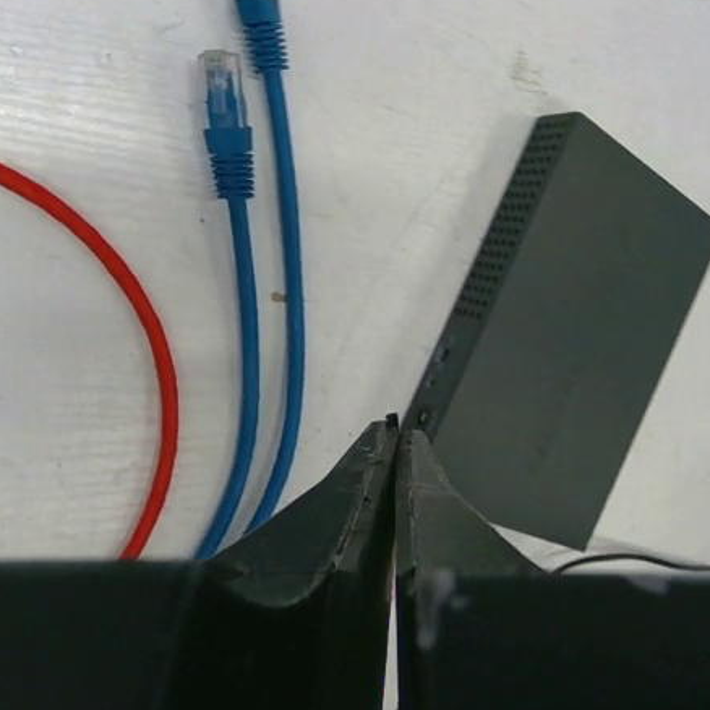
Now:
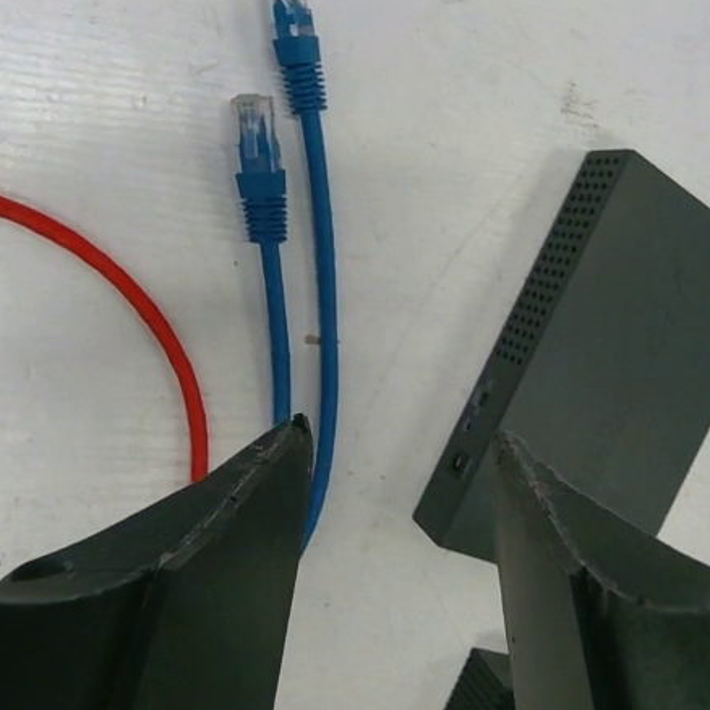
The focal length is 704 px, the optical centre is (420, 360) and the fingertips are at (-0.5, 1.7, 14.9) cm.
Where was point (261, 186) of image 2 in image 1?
[229, 142]
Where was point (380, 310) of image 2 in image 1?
[343, 269]
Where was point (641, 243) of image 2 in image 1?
[590, 203]
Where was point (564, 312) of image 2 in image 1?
[520, 268]
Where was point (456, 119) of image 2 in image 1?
[411, 83]
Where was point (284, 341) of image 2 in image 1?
[252, 298]
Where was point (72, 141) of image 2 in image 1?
[36, 96]
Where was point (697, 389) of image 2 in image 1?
[645, 347]
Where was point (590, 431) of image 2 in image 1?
[548, 386]
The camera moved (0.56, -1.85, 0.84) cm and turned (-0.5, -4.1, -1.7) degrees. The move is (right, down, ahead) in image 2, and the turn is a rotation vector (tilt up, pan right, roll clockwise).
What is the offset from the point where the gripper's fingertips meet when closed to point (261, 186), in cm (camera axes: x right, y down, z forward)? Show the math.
In image 1: (229, 142)
Lens distortion: small
Without the rotation = (229, 142) rotated by (0.5, 4.1, 1.7) degrees = (288, 134)
Shift in y = 134 - 186 = -52 px
Pixels from centre = 134 - 360 = -226 px
Depth = (focal length × move down - pixels from centre × move ahead) / shift = (704 × (-1.85) - (-226) × 0.84) / (-52) = (-1302.4 - (-189.84)) / (-52) = -1112.56 / (-52) = 21.4 cm
Right of the camera = (x - centre x) × depth / focal length = (261 - 420) × 21.4 / 704 = -4.8 cm
Down from the camera = (y - centre y) × depth / focal length = (186 - 360) × 21.4 / 704 = -5.3 cm
From the fingertips = (right, down, depth) - fingertips = (-4.8, -5.3, 21.4) - (-0.5, 1.7, 14.9) = (-4.3, -7.0, 6.5) cm
Between the fingers? no
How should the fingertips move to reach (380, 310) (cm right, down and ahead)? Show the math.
In image 1: (343, 269)
Lens distortion: small
Without the rotation = (343, 269) rotated by (0.5, 4.1, 1.7) degrees = (396, 262)
Shift in y = 262 - 310 = -48 px
Pixels from centre = 262 - 360 = -98 px
Depth = (focal length × move down - pixels from centre × move ahead) / shift = (704 × (-1.85) - (-98) × 0.84) / (-48) = (-1302.4 - (-82.32)) / (-48) = -1220.08 / (-48) = 25.4 cm
Right of the camera = (x - centre x) × depth / focal length = (380 - 420) × 25.4 / 704 = -1.4 cm
Down from the camera = (y - centre y) × depth / focal length = (310 - 360) × 25.4 / 704 = -1.8 cm
From the fingertips = (right, down, depth) - fingertips = (-1.4, -1.8, 25.4) - (-0.5, 1.7, 14.9) = (-0.9, -3.5, 10.5) cm
Between the fingers? no
